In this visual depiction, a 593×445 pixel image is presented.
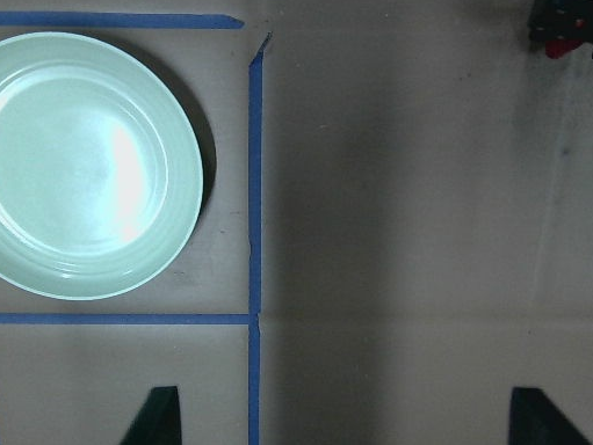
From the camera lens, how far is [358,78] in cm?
41.0

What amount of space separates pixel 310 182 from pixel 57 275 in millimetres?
217

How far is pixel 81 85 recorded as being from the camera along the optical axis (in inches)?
15.63

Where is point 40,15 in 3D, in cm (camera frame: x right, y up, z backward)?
(-18.6, 15.0, -38.8)

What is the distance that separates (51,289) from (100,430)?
150 mm

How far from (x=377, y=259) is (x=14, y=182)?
0.295 m

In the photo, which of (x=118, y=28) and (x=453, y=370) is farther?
(x=453, y=370)

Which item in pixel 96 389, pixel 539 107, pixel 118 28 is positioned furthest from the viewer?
pixel 96 389

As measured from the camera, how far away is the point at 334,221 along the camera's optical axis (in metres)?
0.440

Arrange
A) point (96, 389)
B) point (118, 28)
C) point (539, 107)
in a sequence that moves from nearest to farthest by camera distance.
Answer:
1. point (118, 28)
2. point (539, 107)
3. point (96, 389)

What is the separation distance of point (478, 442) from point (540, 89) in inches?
12.62

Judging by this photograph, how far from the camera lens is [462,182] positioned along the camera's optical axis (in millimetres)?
435

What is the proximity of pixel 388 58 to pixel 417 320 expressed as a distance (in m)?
0.220

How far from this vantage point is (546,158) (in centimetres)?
43.2

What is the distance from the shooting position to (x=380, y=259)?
45.0 centimetres

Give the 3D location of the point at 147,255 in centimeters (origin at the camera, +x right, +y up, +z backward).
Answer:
(-11.9, -2.6, -42.8)

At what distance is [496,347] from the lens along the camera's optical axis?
477mm

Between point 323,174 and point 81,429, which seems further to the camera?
point 81,429

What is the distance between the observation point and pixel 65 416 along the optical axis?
48.1 centimetres

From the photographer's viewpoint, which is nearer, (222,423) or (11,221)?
(11,221)

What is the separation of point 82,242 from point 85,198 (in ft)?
0.120

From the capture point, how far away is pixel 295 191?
43.2 cm

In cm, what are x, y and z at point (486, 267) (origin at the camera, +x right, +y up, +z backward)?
(16.0, -3.8, -45.5)
